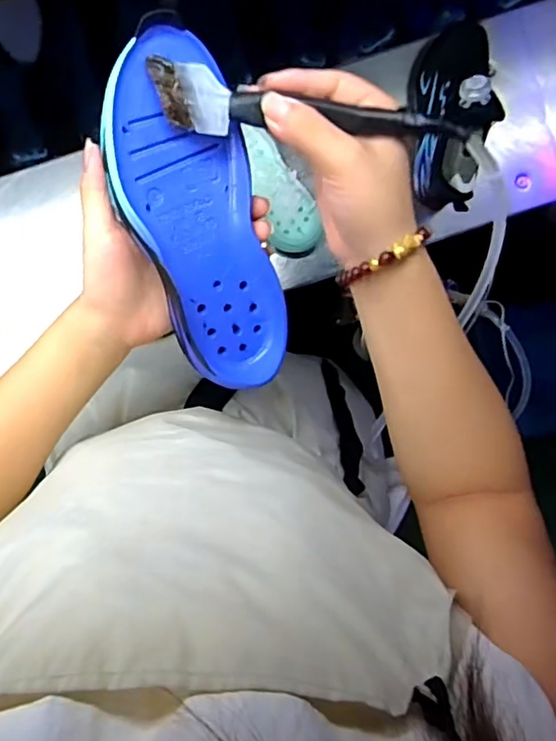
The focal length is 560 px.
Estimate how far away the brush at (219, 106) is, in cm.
30.7
